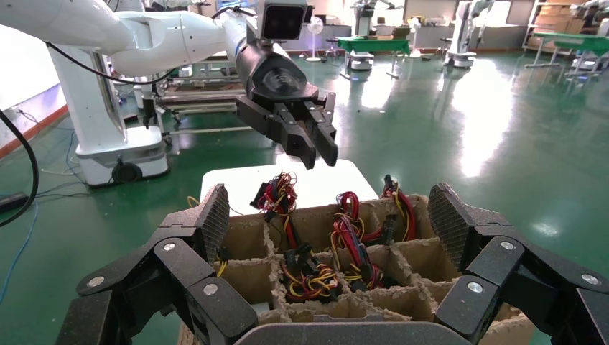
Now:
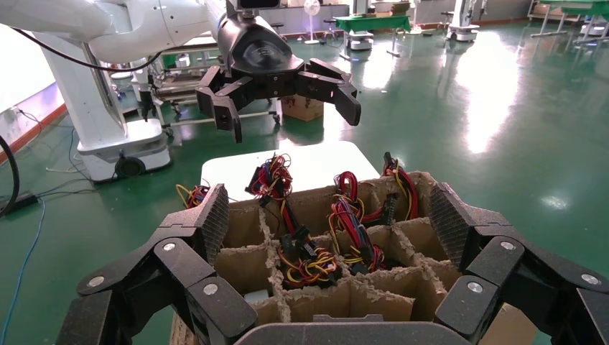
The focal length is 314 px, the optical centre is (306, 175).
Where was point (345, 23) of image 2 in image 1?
[347, 43]
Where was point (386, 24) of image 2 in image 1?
[387, 46]
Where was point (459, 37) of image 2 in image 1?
[456, 63]
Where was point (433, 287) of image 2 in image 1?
[429, 307]
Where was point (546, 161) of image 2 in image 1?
[538, 188]
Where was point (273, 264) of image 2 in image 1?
[276, 278]
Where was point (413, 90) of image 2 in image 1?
[410, 111]
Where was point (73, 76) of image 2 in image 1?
[78, 80]
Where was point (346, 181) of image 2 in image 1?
[348, 201]
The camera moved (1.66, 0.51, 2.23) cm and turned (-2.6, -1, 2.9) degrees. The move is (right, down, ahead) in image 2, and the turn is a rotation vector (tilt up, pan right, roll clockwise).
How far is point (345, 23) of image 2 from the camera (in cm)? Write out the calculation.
Same point in image 1: (347, 43)
Lens distortion: small
Without the rotation = (347, 43) rotated by (2.6, 1, -2.9) degrees = (346, 23)
Shift in x = 346 - 345 = 1 px, too small to triangulate
Depth ≈ 560.2 cm
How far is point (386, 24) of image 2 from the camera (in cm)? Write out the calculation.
Same point in image 1: (387, 46)
Lens distortion: small
Without the rotation = (387, 46) rotated by (2.6, 1, -2.9) degrees = (387, 24)
Shift in x = 387 - 386 = 1 px, too small to triangulate
Depth ≈ 560.6 cm
